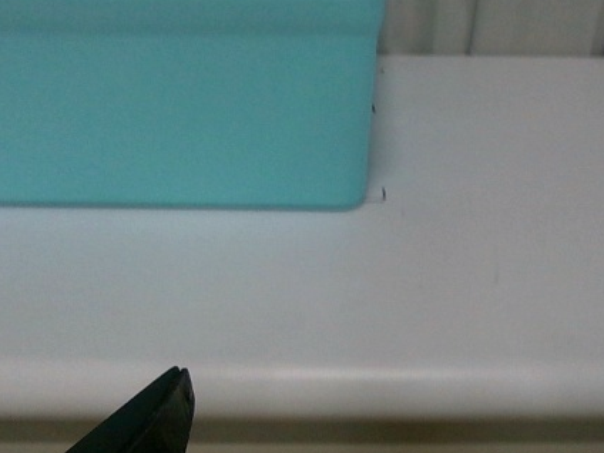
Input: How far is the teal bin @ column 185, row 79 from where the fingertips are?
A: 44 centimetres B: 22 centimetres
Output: B
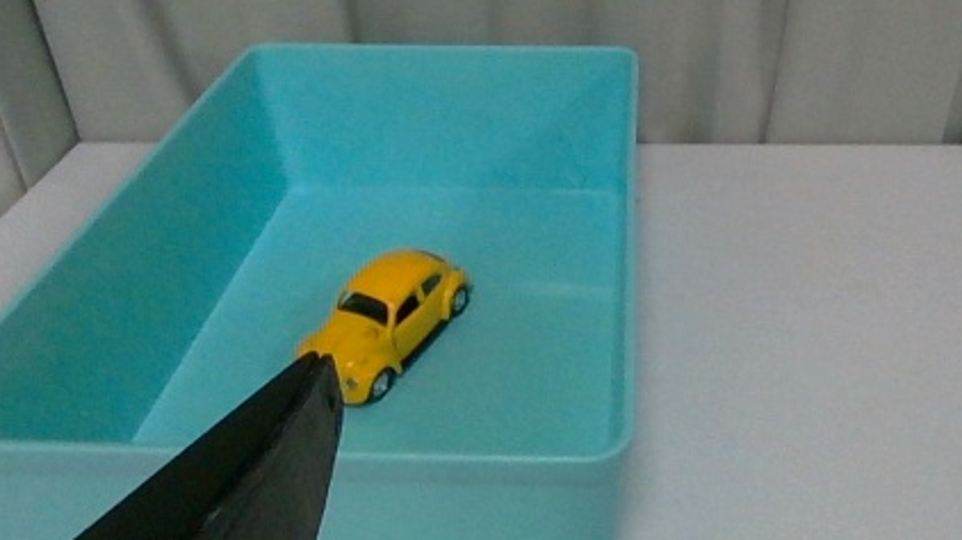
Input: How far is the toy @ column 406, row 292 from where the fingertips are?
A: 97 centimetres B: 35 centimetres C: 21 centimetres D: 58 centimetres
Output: B
